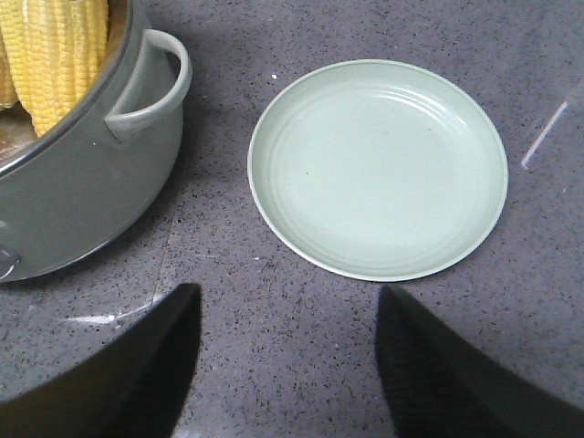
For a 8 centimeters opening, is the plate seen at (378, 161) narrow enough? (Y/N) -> N
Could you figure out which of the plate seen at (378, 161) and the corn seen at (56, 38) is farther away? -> plate
